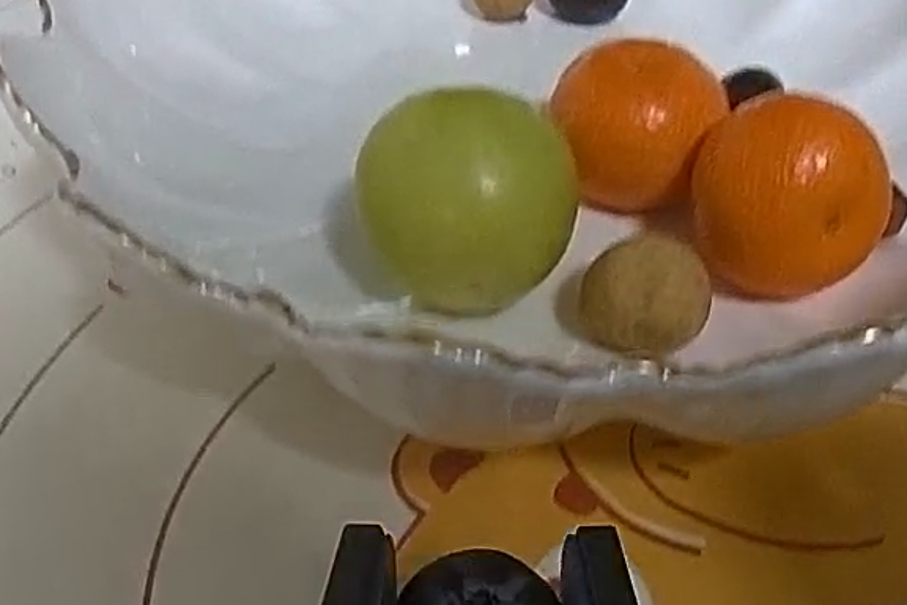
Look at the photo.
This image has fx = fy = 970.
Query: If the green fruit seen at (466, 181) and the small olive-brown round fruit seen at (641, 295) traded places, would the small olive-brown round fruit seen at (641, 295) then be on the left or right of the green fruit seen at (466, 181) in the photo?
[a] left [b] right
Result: a
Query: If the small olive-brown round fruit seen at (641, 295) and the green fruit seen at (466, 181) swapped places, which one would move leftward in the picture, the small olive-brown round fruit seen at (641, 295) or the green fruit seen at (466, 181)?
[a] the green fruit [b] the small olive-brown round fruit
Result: b
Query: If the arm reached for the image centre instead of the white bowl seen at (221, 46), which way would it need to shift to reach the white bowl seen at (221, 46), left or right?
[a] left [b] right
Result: a
